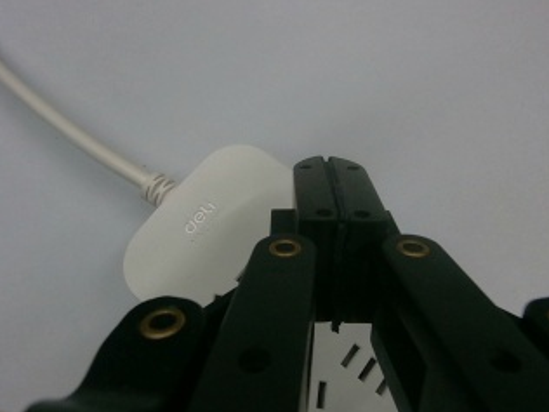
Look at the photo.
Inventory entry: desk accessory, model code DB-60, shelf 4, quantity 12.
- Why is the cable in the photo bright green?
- It isn't green; it's white.
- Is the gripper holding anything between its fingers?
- No, its fingers are closed together with nothing visible between them.
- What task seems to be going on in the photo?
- Reaching toward a power strip
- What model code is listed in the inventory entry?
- The listed model code is DB-60.
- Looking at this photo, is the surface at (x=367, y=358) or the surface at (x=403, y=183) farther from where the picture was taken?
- The surface at (x=403, y=183)
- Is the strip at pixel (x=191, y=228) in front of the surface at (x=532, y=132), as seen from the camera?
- Yes
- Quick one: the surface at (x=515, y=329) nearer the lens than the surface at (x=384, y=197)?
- Yes
